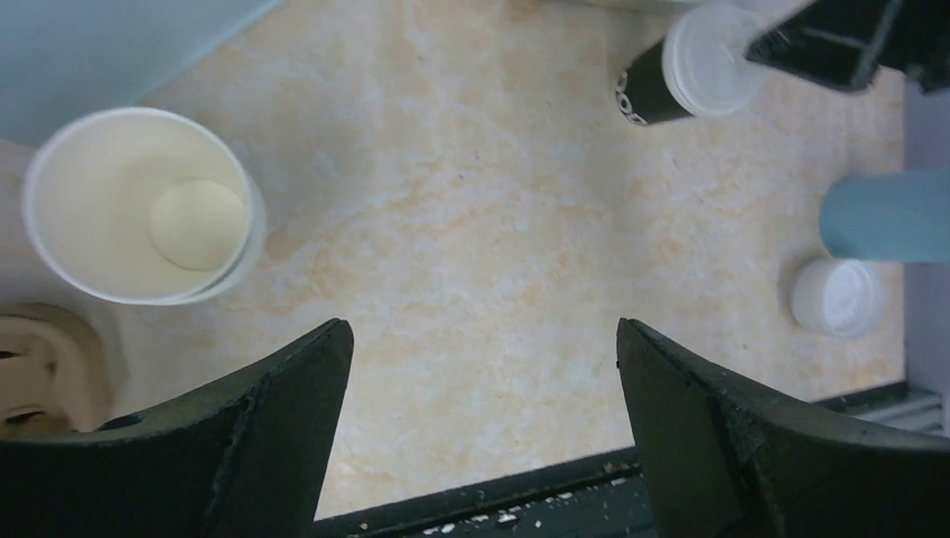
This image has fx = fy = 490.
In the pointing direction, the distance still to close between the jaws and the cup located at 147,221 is 137 millimetres.
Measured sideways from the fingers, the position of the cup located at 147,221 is 213 millimetres left.
